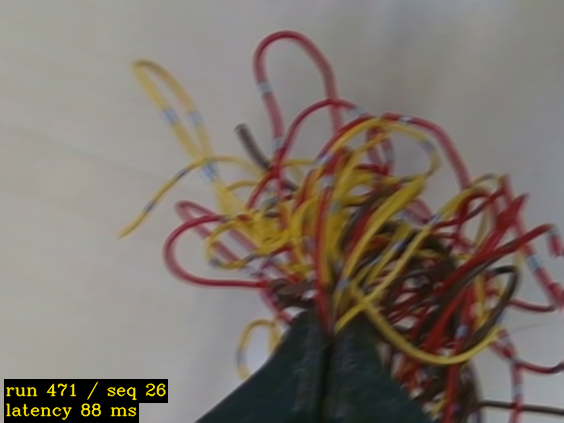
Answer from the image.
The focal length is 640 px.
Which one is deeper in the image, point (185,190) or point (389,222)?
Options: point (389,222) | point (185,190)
point (185,190)
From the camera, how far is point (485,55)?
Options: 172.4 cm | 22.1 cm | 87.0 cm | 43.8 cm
22.1 cm
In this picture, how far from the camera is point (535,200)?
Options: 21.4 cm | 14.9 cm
21.4 cm
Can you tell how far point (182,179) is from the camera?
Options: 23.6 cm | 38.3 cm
23.6 cm
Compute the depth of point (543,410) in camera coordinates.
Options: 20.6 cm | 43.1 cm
20.6 cm
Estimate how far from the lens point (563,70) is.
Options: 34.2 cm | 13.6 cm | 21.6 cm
21.6 cm
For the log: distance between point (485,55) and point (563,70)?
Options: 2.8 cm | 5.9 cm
2.8 cm
